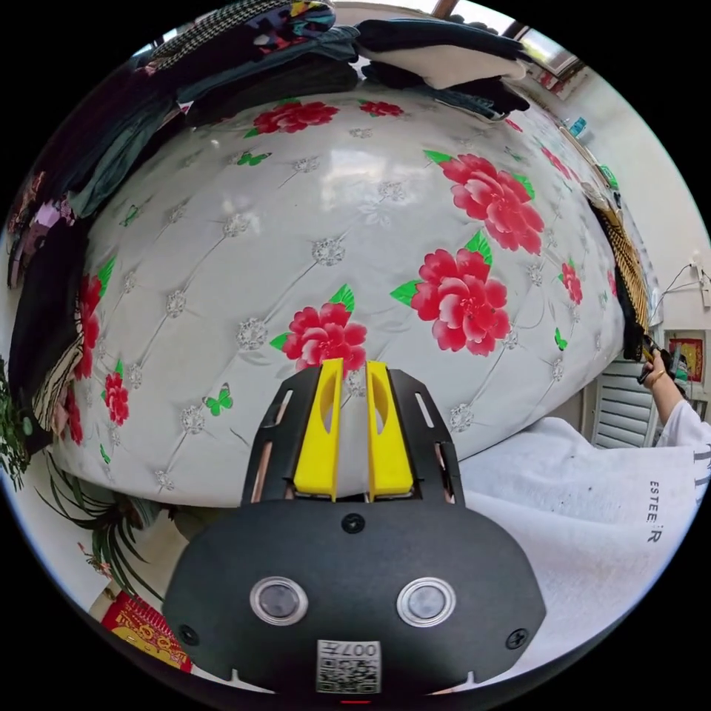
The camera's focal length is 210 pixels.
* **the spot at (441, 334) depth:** 20.0 cm
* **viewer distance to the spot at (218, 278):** 18.3 cm
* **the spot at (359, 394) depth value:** 19.3 cm
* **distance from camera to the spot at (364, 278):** 19.5 cm
